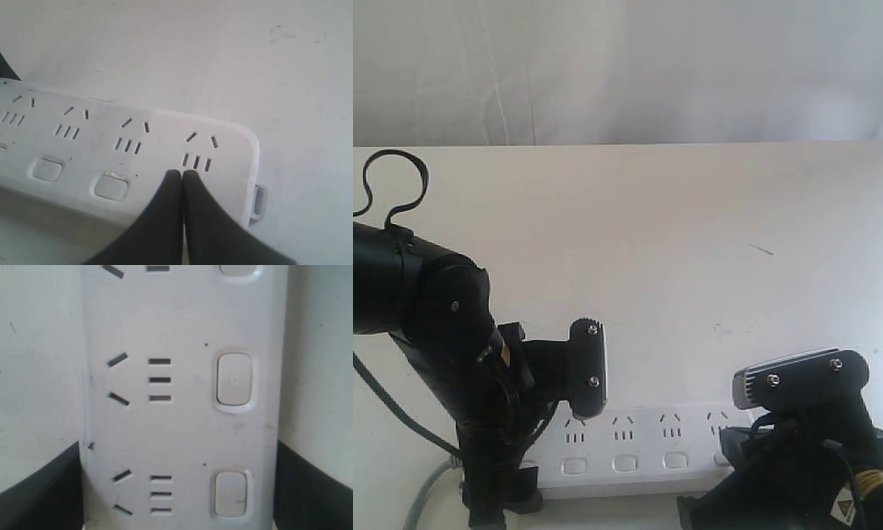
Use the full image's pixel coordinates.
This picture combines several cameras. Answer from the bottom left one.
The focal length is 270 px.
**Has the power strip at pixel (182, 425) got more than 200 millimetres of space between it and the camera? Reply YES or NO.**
NO

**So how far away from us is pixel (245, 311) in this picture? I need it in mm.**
71 millimetres

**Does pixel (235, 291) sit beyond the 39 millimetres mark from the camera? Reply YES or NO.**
YES

